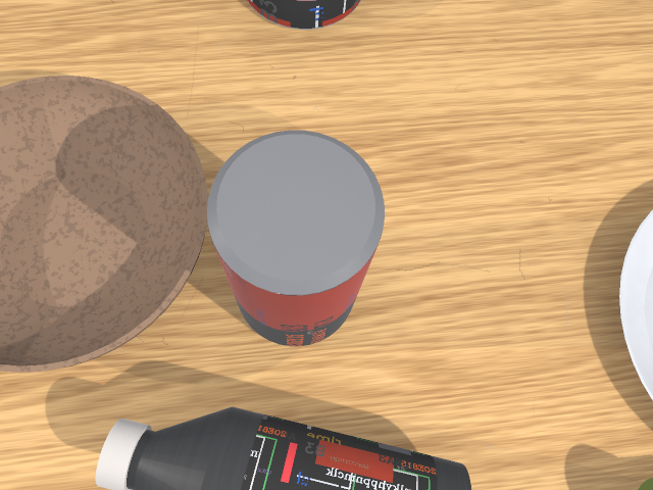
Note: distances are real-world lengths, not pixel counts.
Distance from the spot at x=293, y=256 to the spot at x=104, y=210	17 cm
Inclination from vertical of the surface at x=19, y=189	60 degrees
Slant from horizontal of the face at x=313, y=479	21 degrees
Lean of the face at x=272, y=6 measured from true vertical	0 degrees
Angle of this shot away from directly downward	19 degrees
